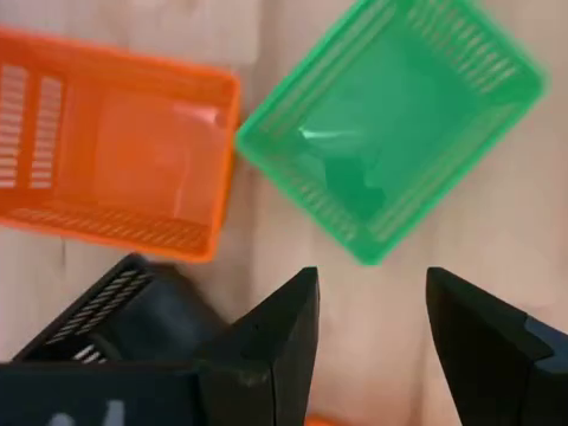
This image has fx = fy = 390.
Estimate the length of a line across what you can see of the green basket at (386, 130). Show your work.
Physical size ≈ 11.5 cm
Opposite edges: (318, 40), (463, 177)
Size in the image = √((463 - 318)² + (177 - 40)²) = 199 px
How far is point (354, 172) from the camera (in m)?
0.276
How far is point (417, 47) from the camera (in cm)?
26.5
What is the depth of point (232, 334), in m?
0.066
